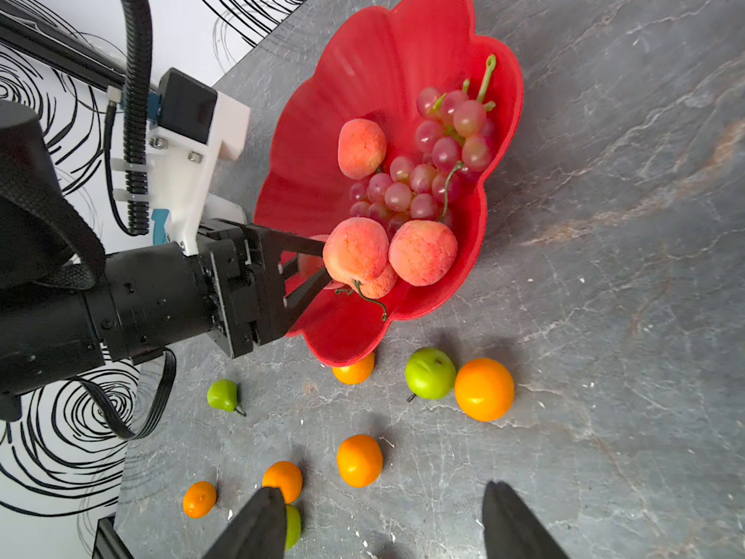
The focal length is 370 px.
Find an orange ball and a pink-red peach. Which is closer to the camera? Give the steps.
Orange ball: pixel (358, 452), depth ≈ 25.1 cm
Pink-red peach: pixel (424, 245), depth ≈ 21.5 cm
Depths: 21.5 < 25.1
Answer: pink-red peach
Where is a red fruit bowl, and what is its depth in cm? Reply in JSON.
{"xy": [410, 48], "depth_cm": 27.6}
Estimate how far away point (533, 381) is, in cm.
20.8
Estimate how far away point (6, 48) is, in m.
0.591
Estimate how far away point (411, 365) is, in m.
0.231
